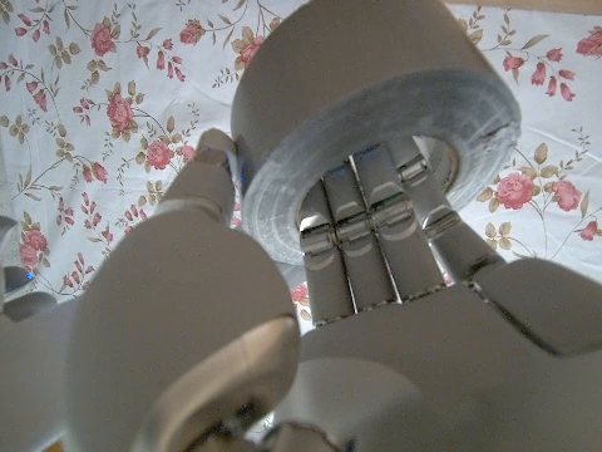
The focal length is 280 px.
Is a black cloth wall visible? No
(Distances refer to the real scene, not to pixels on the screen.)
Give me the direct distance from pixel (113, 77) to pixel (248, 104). Best guess: 588 mm.
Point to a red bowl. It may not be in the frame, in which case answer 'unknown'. unknown
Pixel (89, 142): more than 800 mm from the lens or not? No
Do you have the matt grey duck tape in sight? Yes
